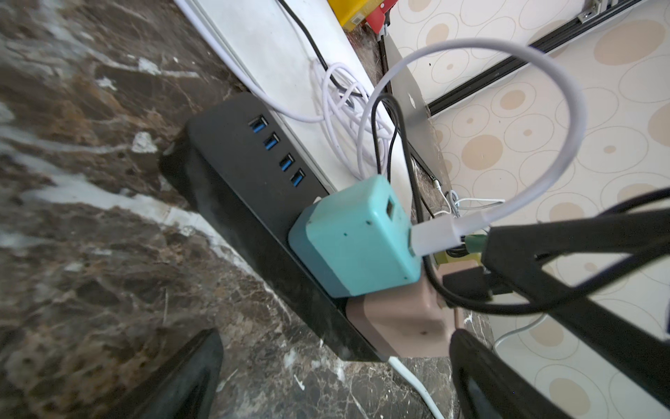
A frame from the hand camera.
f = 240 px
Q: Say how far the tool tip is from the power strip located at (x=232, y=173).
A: Roughly 76 millimeters.
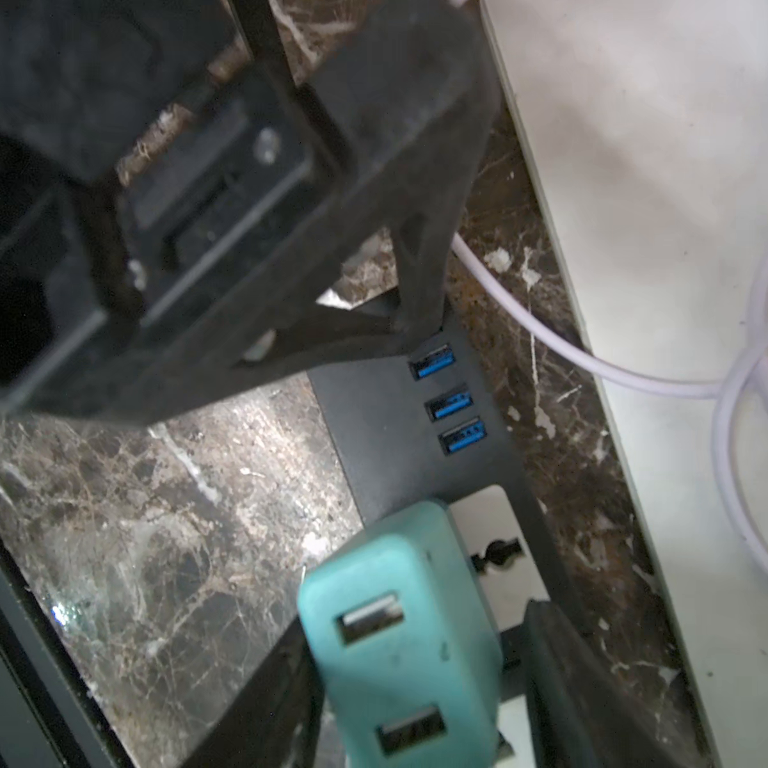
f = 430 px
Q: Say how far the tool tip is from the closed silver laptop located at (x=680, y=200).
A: Roughly 136 millimeters.
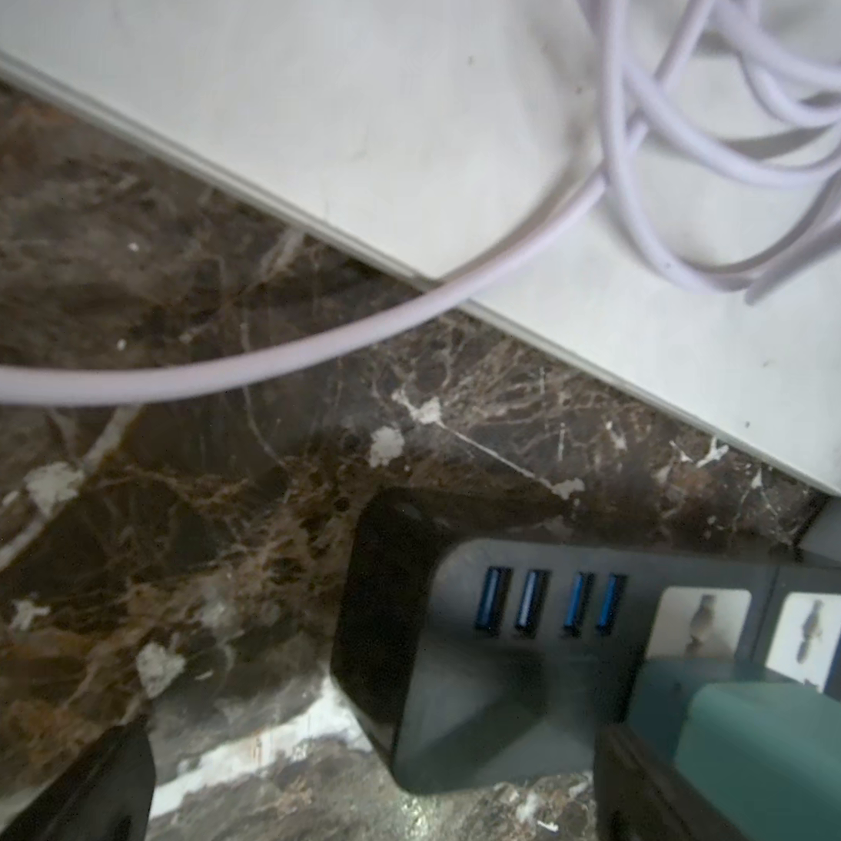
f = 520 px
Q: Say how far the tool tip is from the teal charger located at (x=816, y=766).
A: Roughly 76 millimeters.
